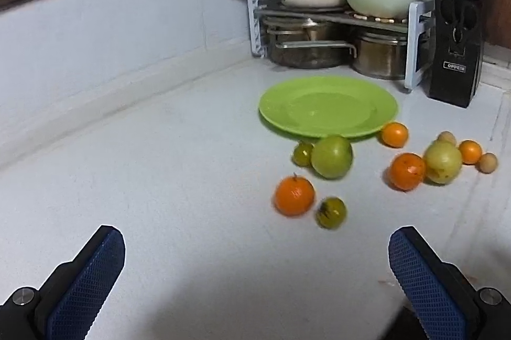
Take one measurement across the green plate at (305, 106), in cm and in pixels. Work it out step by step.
Actual size ≈ 22.1 cm
Edge pixels: (259, 107), (398, 107)
Size in pixels = 398 − 259 = 139 px
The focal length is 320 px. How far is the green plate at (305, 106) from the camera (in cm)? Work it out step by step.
Distance = focal length × actual size ÷ size in pixels = 320 × 22.1 ÷ 139 = 50.9 cm
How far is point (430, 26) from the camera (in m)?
0.550
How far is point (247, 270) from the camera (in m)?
0.268
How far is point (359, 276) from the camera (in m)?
0.248
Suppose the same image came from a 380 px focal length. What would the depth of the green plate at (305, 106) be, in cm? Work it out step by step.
Distance = focal length × actual size ÷ size in pixels = 380 × 22.1 ÷ 139 = 60.4 cm
